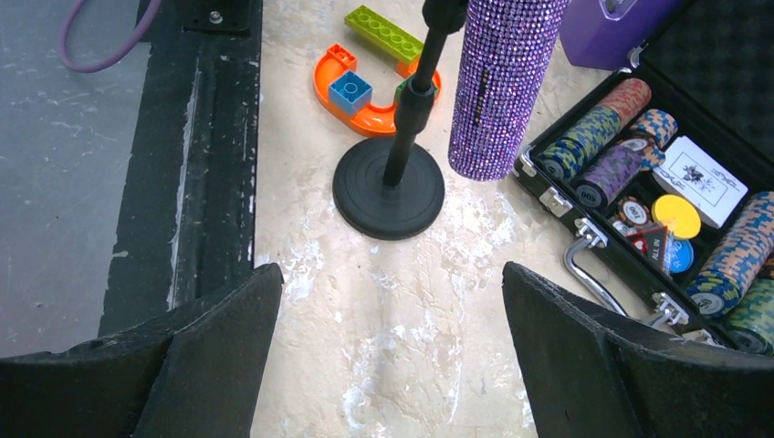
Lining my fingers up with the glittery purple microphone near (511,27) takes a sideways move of 4.8 centimeters to the right.
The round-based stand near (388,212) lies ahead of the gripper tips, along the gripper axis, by 18.1 centimeters.
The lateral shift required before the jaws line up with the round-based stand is 0.3 centimeters to the left.
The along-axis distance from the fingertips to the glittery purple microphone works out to 7.9 centimeters.
